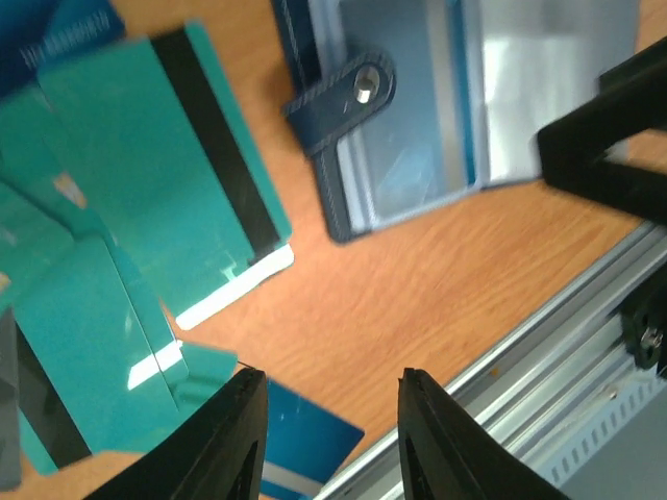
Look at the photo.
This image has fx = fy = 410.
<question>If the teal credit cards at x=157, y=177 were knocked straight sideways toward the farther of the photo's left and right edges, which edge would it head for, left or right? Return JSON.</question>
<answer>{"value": "right"}</answer>
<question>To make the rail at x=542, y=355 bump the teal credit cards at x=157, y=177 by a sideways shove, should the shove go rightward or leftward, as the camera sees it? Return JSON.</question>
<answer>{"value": "leftward"}</answer>
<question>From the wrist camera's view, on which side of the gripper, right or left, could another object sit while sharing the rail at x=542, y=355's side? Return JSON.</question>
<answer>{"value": "right"}</answer>
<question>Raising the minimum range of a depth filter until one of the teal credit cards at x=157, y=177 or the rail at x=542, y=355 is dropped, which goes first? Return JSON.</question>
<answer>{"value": "the teal credit cards"}</answer>
